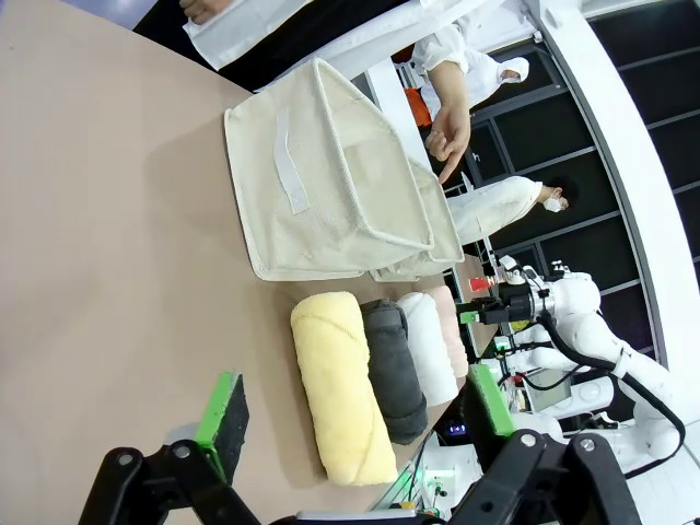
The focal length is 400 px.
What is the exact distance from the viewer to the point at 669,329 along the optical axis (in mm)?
3272

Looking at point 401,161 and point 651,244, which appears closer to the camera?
point 401,161

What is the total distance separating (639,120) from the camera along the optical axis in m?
3.221

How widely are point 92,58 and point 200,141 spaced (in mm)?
155

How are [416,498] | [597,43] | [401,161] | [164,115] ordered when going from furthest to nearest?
[597,43], [416,498], [401,161], [164,115]

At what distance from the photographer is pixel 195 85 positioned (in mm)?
410

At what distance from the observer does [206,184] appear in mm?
387

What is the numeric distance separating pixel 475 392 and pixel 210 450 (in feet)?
0.284

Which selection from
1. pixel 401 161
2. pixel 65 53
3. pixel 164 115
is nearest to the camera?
pixel 65 53

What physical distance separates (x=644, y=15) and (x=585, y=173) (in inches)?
86.84

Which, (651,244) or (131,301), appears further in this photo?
(651,244)

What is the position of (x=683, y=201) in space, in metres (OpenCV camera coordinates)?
(3.616, -0.728, 3.150)

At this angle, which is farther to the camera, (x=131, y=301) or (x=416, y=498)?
(x=416, y=498)

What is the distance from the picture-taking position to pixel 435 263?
0.712 meters

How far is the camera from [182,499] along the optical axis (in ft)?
0.287

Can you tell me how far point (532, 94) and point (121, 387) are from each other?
452.1 centimetres

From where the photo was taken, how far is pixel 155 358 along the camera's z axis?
0.277 m

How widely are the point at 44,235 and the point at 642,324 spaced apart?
4.968 metres

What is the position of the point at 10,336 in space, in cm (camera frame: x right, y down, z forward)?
(-20.8, 4.1, 17.7)

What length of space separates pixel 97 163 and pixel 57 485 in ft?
0.796

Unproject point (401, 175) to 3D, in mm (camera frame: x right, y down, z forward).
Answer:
(87, -154, 636)

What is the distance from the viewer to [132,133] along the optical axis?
0.312 m

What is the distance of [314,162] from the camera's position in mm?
387
